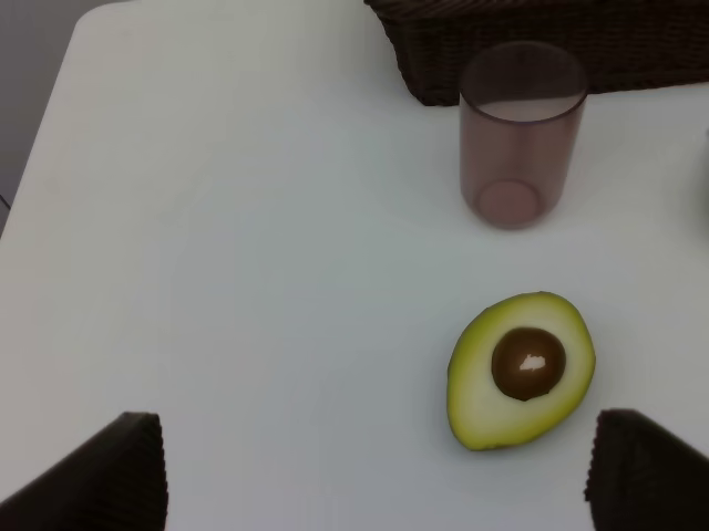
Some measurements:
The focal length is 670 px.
Which side edge, left or right, would the avocado leave the frame through if it took the longest horizontal path out?
left
If the picture were mirrored top-to-bottom, would the mauve cup then sit nearer the top edge than the avocado?
no
Bucketing x into two bins where bin 0 is the left half, which does the mauve cup fall in, column 0 or column 1?
column 1
